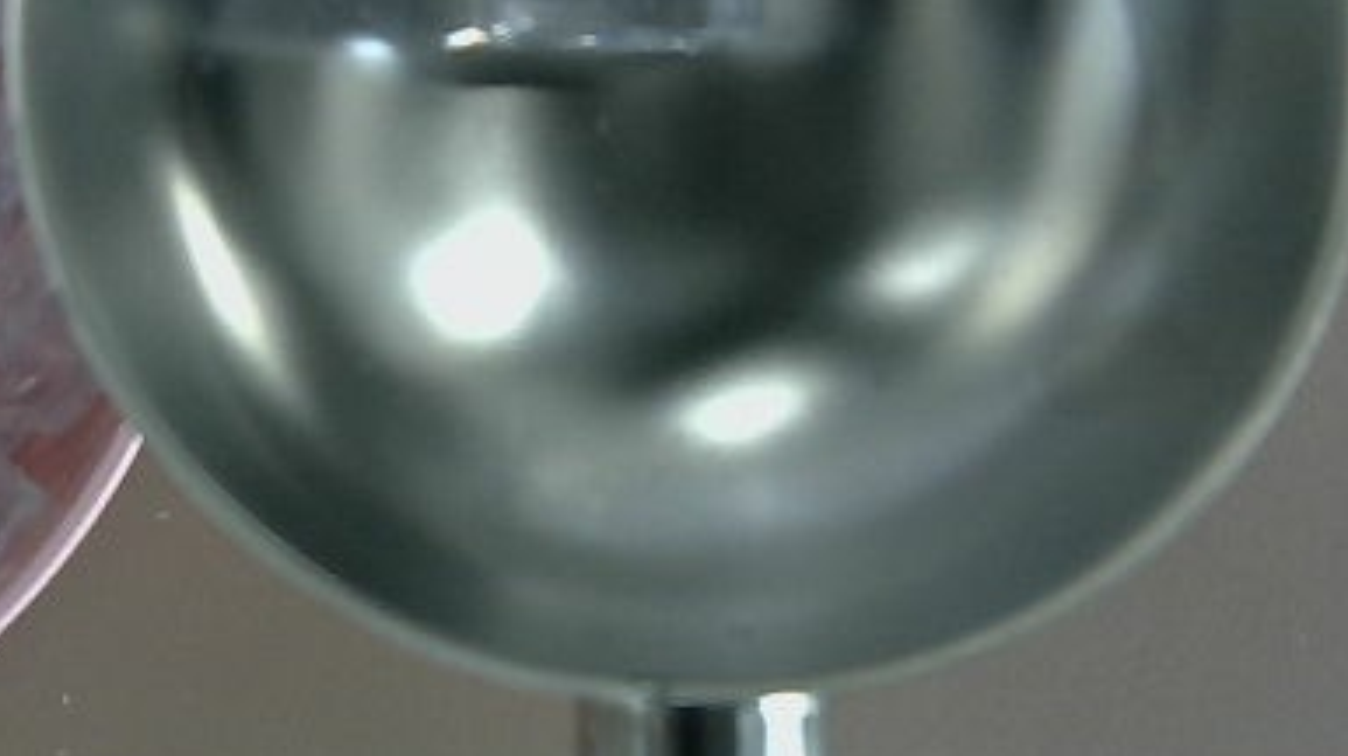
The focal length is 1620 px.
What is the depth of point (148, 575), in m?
0.313
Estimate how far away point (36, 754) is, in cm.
31.2
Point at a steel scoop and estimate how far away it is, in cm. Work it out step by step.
Position in the image: (691, 36)
Opposite edges: (92, 353), (1304, 353)
Size in pixels = 1304 - 92 = 1212 px
Real size ≈ 9.6 cm
Depth = focal length * real size / size in pixels = 1620 * 9.6 / 1212 = 12.8 cm
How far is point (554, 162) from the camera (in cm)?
13.5
